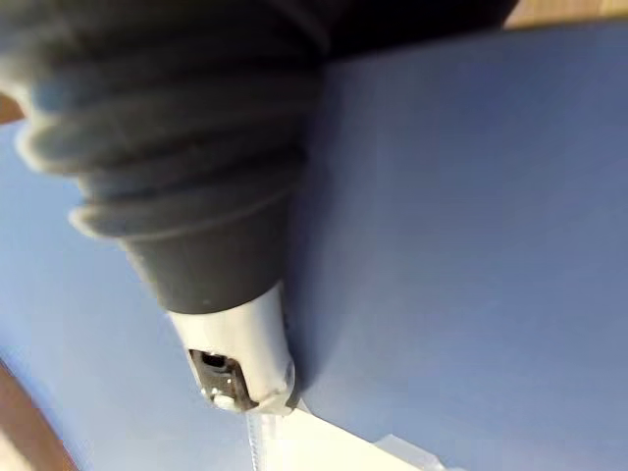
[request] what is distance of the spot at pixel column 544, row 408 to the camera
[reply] About 7.1 cm.
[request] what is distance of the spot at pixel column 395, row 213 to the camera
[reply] About 7.3 cm.
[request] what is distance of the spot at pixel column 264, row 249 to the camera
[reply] About 8.1 cm.
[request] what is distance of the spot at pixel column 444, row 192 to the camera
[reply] About 6.7 cm.
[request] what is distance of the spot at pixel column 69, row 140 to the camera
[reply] About 6.3 cm.
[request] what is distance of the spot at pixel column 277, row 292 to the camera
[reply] About 8.9 cm.
